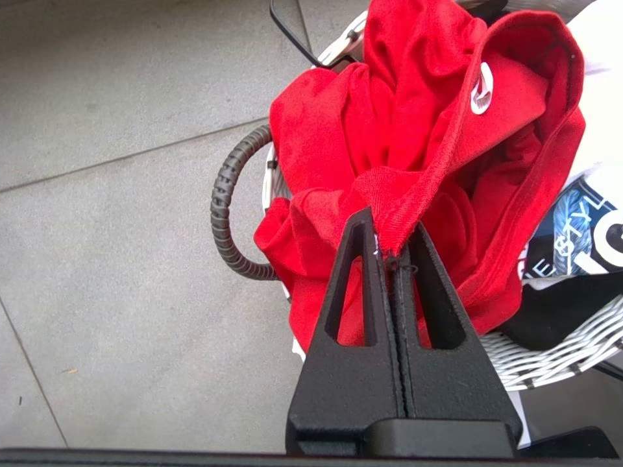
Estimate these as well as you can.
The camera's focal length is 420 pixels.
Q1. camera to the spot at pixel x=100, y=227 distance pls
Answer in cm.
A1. Approximately 72.0 centimeters.

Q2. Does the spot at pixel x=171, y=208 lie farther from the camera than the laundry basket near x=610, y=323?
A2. Yes.

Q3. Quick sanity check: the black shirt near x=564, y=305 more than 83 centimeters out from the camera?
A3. No.

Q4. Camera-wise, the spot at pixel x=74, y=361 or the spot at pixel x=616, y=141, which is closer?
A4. The spot at pixel x=616, y=141.

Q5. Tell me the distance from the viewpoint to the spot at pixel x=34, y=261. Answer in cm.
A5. Approximately 73.7 centimeters.

